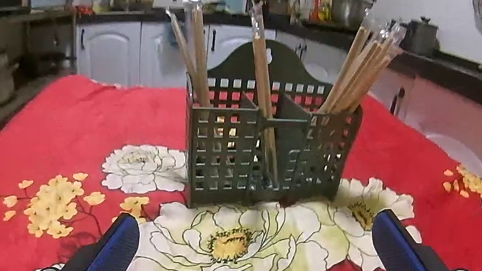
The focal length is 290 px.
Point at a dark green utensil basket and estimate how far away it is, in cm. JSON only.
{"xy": [227, 169], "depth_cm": 27.3}
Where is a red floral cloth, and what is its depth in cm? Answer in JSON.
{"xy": [413, 167], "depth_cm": 39.1}
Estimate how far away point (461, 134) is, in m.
0.463
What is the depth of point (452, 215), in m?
0.290
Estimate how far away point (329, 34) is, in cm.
103.1
